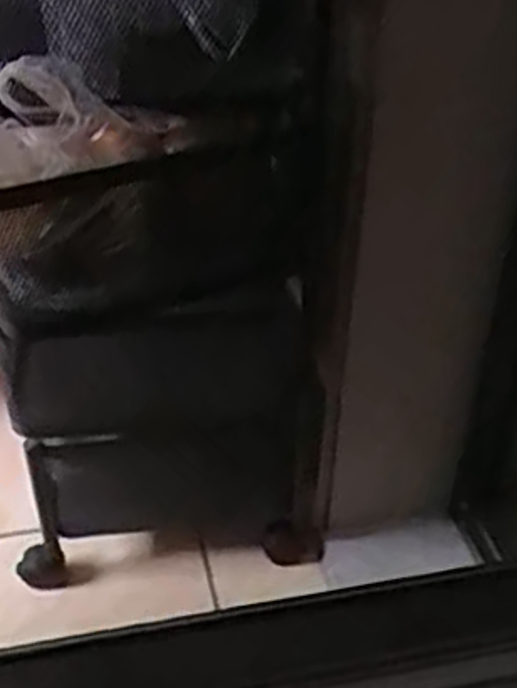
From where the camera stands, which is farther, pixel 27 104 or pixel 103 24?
pixel 103 24

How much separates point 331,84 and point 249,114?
7.3 cm

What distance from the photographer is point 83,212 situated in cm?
69.2

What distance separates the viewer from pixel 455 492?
41.93 inches

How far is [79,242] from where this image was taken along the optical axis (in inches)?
27.96

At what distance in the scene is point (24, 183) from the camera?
0.667 m

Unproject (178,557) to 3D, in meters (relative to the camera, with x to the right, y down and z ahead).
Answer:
(-0.090, 0.237, 1.068)

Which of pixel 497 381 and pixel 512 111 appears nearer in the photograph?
pixel 512 111

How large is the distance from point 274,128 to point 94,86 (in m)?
0.163

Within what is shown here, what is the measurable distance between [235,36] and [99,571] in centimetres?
61.4

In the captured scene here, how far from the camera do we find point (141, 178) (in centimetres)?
68.1

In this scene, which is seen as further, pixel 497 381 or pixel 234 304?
pixel 497 381

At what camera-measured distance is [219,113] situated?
2.517 ft

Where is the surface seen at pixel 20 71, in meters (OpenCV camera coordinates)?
(-0.153, -0.176, 0.600)

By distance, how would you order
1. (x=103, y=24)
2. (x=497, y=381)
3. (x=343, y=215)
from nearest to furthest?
(x=103, y=24)
(x=343, y=215)
(x=497, y=381)

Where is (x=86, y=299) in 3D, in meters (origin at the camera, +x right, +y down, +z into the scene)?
(-0.136, -0.035, 0.746)

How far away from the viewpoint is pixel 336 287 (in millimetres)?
848

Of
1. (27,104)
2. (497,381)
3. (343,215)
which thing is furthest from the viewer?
(497,381)

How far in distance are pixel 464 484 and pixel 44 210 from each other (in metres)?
0.583

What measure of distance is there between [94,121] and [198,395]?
1.145 feet

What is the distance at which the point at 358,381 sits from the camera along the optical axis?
3.695 ft

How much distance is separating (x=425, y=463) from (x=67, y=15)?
63.6cm

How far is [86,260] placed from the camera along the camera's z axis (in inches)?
28.44
